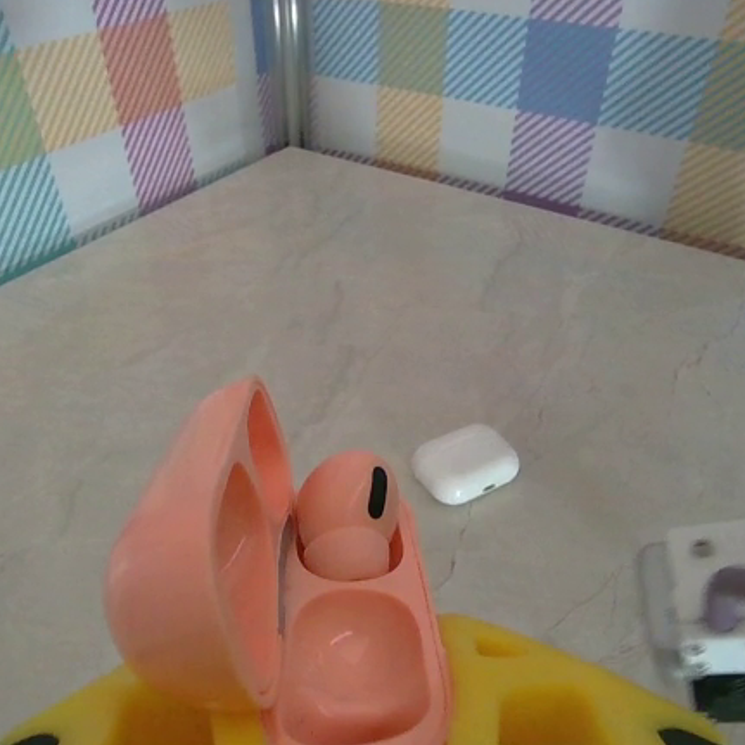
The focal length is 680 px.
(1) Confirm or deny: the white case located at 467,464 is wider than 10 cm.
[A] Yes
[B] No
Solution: [B]
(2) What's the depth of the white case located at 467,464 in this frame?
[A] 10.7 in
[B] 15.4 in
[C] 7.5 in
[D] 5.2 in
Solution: [B]
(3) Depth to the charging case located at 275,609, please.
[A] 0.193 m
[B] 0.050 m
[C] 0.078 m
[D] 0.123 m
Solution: [C]
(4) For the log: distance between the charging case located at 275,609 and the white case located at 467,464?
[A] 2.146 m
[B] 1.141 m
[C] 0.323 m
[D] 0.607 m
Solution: [C]
